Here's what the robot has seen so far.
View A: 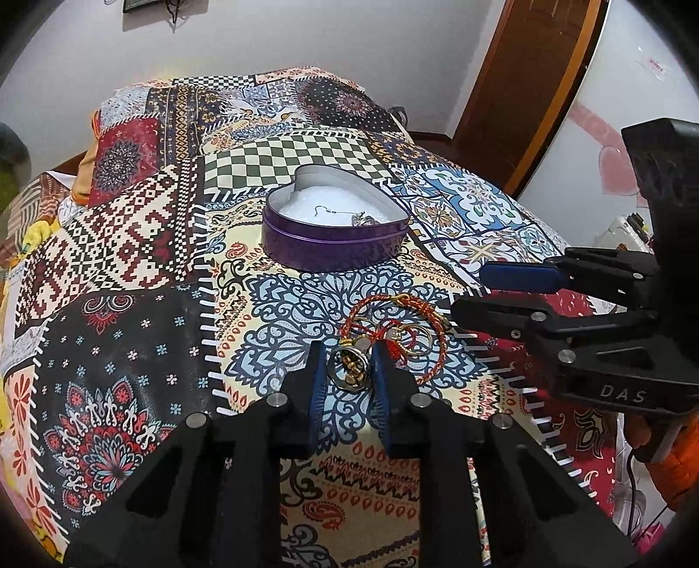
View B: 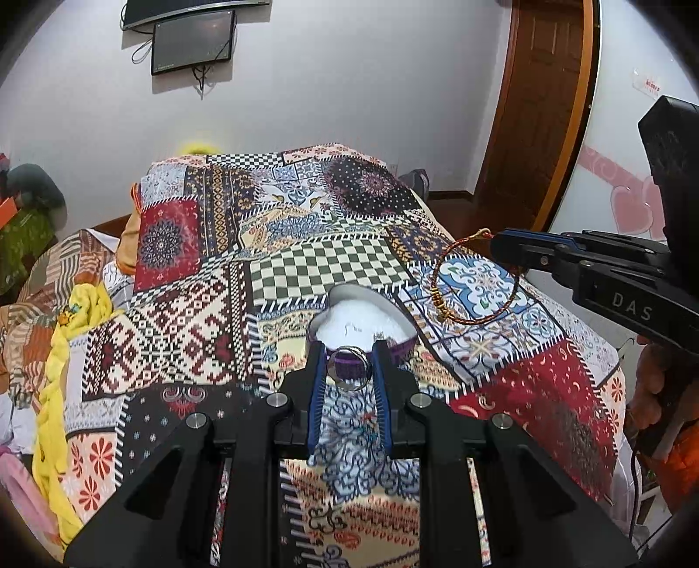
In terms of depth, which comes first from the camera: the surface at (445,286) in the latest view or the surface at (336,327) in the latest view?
The surface at (336,327) in the latest view

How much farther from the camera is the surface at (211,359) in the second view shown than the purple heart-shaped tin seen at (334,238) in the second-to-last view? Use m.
0.079 m

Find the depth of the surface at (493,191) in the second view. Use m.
Around 1.855 m

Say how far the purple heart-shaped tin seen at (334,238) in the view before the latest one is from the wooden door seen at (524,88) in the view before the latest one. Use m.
Around 2.013 m

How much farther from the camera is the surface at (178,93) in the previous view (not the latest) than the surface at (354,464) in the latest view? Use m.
0.244 m

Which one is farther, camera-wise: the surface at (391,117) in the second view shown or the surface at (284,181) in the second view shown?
The surface at (391,117) in the second view shown

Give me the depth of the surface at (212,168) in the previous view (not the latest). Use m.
Around 0.221 m

